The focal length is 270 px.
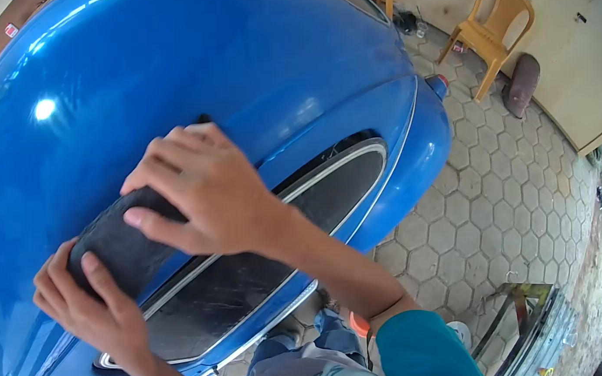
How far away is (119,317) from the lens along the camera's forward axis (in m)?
0.170

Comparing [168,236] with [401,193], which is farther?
[401,193]

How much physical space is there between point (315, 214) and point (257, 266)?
131mm

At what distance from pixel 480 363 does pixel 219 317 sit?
165.4 centimetres

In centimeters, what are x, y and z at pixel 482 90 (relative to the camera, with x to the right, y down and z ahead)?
(136.6, -71.2, 153.5)

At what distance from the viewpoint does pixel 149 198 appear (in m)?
0.188

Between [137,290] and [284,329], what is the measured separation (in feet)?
4.089

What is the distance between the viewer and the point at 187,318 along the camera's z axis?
0.360 m

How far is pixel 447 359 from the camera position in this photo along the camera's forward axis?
19.9 cm

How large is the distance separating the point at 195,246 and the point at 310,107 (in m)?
0.224

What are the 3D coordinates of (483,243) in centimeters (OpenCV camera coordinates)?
(116.0, 31.4, 136.3)

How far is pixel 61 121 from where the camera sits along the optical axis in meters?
0.193

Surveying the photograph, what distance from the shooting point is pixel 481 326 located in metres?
1.192

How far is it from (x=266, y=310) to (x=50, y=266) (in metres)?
0.524

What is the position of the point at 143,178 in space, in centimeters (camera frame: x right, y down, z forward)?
(-11.7, -0.9, 17.6)

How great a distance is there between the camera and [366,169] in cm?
52.0

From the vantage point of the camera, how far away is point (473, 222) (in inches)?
55.96

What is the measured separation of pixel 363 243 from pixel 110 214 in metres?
0.801

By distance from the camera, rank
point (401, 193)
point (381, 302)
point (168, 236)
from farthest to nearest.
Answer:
point (401, 193) → point (381, 302) → point (168, 236)

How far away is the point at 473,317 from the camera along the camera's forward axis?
4.021 feet

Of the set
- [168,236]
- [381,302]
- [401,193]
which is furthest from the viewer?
[401,193]
